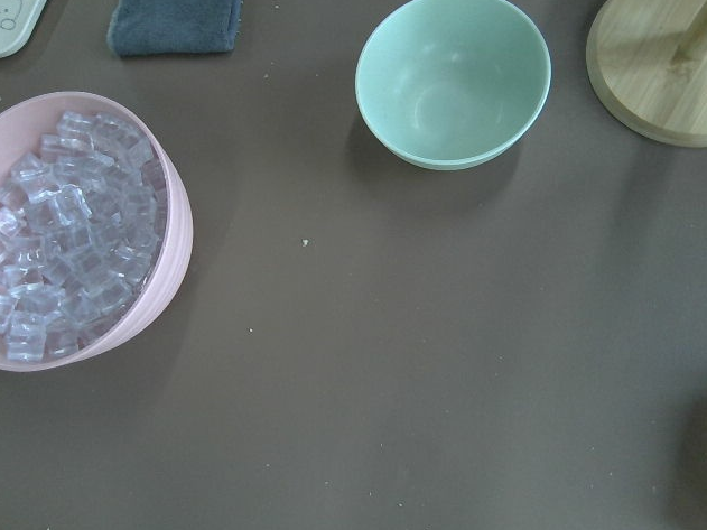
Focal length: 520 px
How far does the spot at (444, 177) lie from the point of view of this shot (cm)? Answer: I'd estimate 41.0 cm.
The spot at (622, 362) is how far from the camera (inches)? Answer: Looks like 14.2 in.
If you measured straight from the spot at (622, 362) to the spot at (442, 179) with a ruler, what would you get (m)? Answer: Close to 0.185 m.
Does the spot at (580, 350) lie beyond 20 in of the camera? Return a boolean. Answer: false
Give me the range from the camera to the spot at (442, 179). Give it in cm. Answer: Looks like 40.9 cm.
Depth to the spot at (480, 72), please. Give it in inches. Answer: Roughly 15.8 in.
